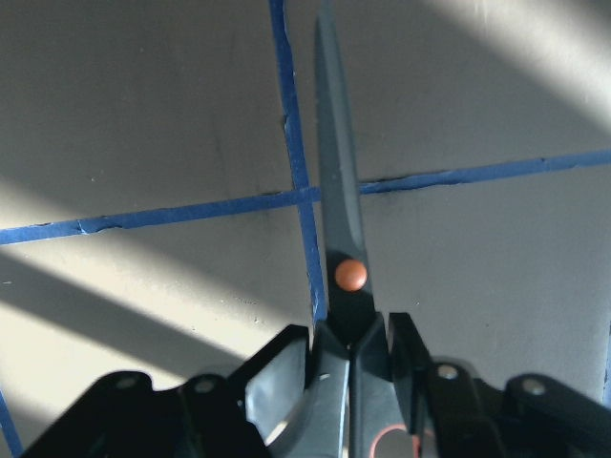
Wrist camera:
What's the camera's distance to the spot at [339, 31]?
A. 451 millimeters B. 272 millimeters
B. 272 millimeters
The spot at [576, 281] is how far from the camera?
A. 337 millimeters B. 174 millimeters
A. 337 millimeters
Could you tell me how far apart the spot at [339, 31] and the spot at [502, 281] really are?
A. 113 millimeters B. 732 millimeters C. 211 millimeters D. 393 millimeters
C. 211 millimeters
